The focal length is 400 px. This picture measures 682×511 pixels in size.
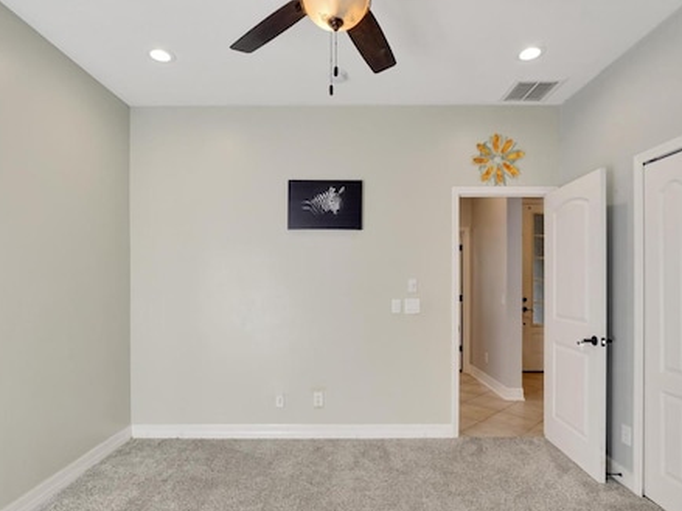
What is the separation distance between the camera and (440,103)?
3.29 meters

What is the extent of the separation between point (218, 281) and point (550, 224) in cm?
274

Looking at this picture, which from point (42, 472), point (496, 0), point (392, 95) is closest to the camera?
point (496, 0)

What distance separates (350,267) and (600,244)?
5.87 feet

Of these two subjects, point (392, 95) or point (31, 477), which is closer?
point (31, 477)

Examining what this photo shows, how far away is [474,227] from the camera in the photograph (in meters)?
5.27

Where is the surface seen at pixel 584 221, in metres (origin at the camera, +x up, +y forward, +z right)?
(0.23, 2.68, 1.66)

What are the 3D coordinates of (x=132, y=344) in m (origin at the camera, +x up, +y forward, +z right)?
(-0.73, 3.35, -1.71)

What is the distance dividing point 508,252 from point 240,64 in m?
3.28

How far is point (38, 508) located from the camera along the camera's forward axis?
7.71 feet

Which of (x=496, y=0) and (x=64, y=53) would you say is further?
(x=64, y=53)

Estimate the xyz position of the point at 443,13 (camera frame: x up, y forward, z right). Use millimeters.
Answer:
(1287, 2116, 547)

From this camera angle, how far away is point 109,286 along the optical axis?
3.10m

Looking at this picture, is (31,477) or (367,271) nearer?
(31,477)

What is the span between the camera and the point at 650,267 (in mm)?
2317

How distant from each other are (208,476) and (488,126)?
3.37m

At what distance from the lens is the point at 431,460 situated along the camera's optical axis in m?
2.87

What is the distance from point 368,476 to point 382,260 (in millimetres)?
1591

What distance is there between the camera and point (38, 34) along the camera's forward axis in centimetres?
240

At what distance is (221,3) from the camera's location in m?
2.09

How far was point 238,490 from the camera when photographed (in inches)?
99.1

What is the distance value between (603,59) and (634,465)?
2.56 meters

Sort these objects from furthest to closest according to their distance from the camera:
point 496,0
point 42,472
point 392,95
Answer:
point 392,95 > point 42,472 > point 496,0
